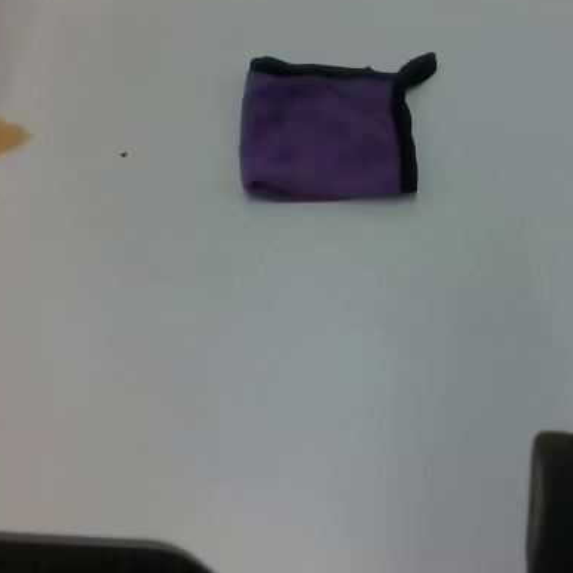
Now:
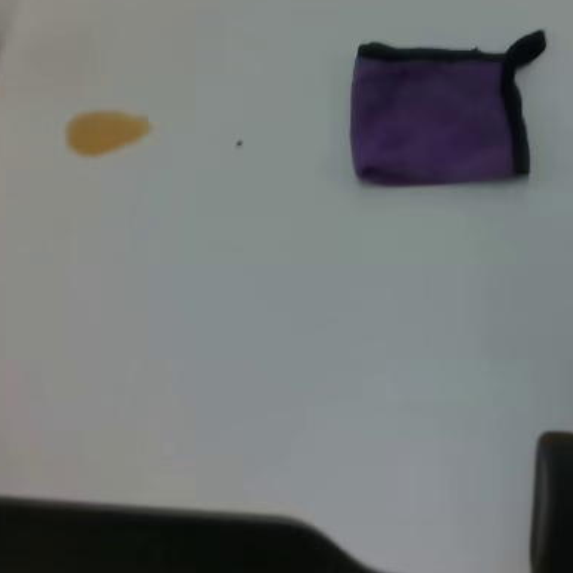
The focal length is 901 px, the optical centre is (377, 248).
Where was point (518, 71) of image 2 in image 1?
[409, 92]
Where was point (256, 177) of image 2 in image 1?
[141, 189]
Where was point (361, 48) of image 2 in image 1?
[254, 61]
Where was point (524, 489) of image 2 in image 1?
[408, 501]
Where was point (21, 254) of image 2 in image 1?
out of view
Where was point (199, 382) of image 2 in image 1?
[75, 398]
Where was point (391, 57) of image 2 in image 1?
[284, 72]
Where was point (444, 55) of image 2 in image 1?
[336, 73]
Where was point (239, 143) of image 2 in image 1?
[123, 153]
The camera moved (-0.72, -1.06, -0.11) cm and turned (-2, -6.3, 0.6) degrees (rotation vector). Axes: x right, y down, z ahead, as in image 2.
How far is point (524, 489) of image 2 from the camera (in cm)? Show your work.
Same point in image 1: (408, 501)
Lens distortion: small
Corrected for the turn = (408, 501) rotated by (2, 6.3, -0.6) degrees = (510, 469)
Parallax in y = 469 - 489 = -20 px
Pixels from centre = 469 - 248 = 221 px
Depth = (focal length * move down - pixels from centre * move ahead) / parallax = (901 * (-1.06) - 221 * (-0.11)) / (-20) = (-955.06 - (-24.31)) / (-20) = -930.75 / (-20) = 46.5 cm
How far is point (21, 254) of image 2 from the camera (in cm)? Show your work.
Same point in image 1: out of view, so can't triangulate
Depth by eye ~ 56.6 cm
